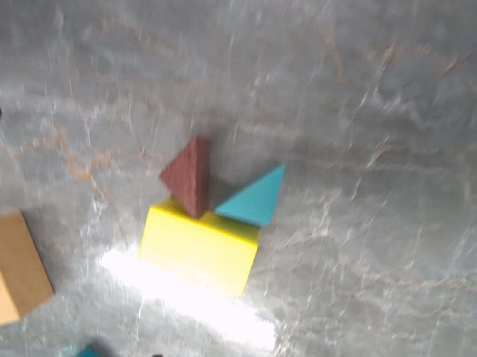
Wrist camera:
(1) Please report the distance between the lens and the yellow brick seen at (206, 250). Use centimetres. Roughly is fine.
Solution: approximately 15 centimetres
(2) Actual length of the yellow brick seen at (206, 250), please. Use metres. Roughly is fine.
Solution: approximately 0.06 metres
